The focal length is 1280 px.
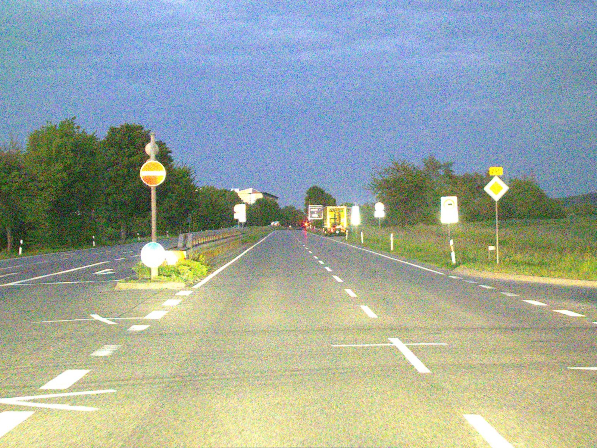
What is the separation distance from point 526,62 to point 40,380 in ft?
101

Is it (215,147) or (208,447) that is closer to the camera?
(208,447)

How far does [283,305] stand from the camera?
23.8 meters

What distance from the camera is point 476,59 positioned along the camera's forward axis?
41.1m

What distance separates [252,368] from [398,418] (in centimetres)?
358

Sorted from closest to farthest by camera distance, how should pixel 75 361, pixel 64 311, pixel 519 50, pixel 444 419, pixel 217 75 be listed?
1. pixel 444 419
2. pixel 75 361
3. pixel 64 311
4. pixel 217 75
5. pixel 519 50

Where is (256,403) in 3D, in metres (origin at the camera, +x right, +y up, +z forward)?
(-0.36, -1.52, 10.88)

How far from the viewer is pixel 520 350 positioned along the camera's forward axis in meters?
15.7

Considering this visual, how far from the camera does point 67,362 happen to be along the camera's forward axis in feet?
45.5

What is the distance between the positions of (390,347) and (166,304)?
8427 mm

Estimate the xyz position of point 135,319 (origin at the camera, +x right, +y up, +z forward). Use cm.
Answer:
(-256, -149, 2003)

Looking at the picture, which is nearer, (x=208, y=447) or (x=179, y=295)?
(x=208, y=447)

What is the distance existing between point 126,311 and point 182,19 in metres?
10.6

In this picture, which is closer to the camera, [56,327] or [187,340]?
[187,340]

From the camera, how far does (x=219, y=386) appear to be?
39.5 feet

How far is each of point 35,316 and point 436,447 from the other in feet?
44.2

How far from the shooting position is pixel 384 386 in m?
12.2

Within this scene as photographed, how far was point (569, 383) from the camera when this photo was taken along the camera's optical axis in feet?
42.0

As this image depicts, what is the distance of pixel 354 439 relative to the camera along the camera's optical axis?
9.12m

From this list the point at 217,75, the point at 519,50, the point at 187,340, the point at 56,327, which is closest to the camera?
the point at 187,340

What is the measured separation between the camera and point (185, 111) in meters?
30.6

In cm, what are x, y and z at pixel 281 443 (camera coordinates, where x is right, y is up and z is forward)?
(-12, -152, 895)

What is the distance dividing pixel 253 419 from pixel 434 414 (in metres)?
1.47
